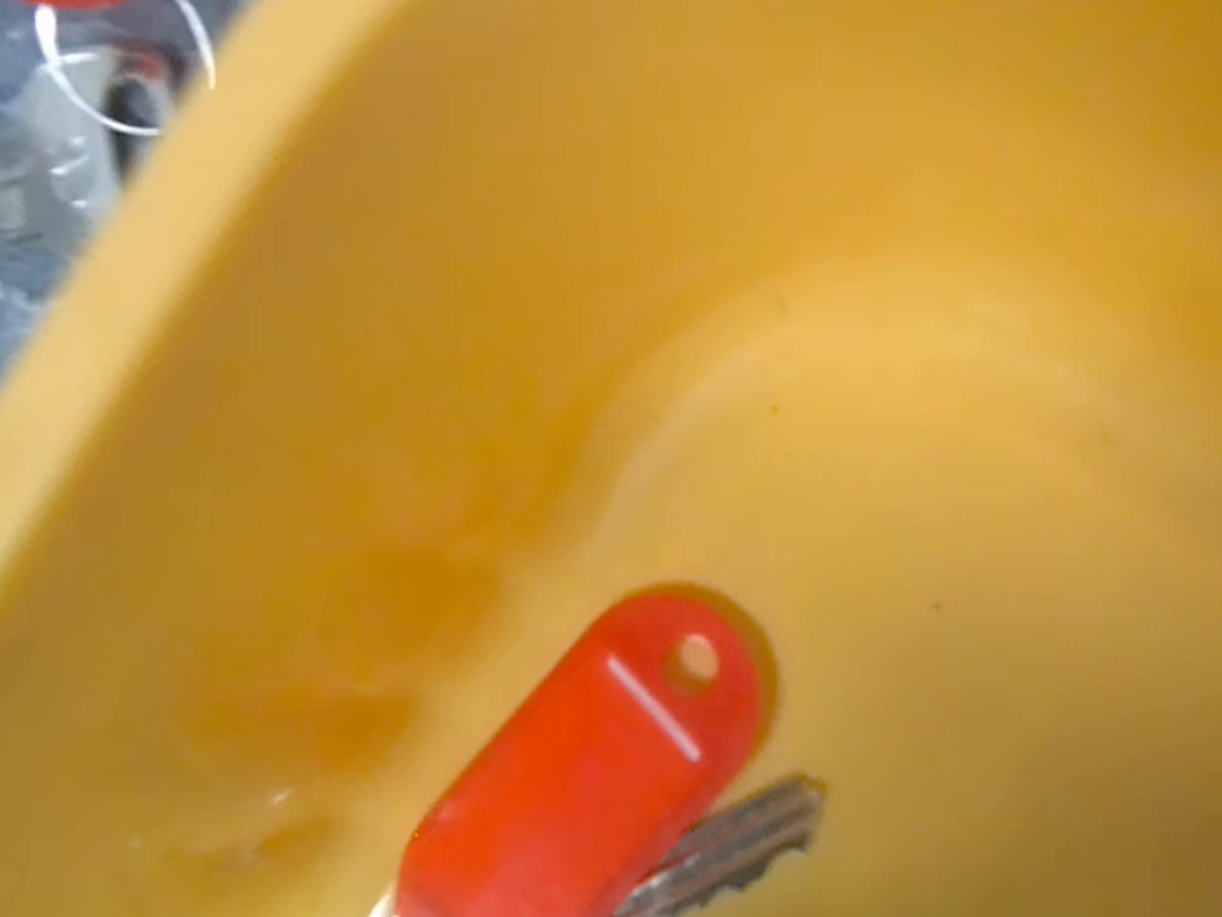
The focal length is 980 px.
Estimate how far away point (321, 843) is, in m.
0.106
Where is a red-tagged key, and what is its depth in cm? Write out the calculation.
Location: (627, 739)
Opposite edges: (501, 729), (655, 865)
Apparent size = √((655 - 501)² + (865 - 729)²) = 205 px
Physical size ≈ 2.2 cm
Distance = focal length · physical size / apparent size = 980 · 2.2 / 205 = 10.5 cm
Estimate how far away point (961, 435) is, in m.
0.103
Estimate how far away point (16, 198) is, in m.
0.124
